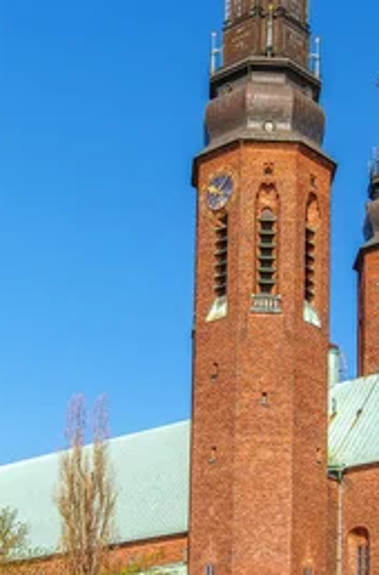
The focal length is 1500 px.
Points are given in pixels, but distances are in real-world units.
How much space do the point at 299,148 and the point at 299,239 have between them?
280 centimetres

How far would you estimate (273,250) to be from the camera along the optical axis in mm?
44504

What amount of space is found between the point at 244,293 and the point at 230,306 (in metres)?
0.57

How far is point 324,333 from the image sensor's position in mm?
44602

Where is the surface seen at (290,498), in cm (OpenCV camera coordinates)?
(280, 581, 4140)

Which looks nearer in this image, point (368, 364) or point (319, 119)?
point (319, 119)

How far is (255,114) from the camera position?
45446mm

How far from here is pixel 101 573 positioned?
41521mm

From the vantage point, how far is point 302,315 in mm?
43792

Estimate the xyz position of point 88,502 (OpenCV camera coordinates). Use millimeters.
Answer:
(-2858, 6064, 42355)

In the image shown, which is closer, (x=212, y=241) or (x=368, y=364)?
(x=212, y=241)

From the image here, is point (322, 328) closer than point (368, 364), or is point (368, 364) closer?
point (322, 328)

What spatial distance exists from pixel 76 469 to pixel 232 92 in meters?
12.5

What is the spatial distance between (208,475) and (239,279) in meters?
5.81

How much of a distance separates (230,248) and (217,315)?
6.82 ft

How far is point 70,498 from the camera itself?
42.6m

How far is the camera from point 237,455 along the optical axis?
4184 centimetres

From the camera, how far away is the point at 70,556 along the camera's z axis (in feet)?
138

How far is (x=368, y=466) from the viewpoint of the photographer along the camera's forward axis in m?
43.9

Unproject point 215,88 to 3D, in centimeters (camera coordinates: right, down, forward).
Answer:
(81, -631, 4736)

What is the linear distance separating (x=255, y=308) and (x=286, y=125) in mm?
5852
